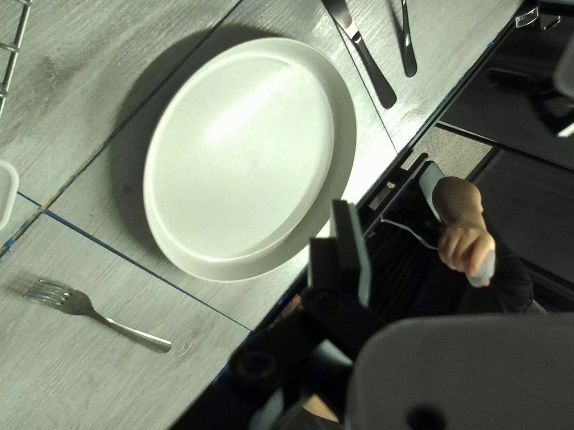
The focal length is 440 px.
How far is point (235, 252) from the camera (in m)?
0.494
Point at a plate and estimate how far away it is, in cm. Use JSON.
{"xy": [247, 159], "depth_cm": 45.1}
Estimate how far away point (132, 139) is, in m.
0.368
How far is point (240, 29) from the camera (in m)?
0.388
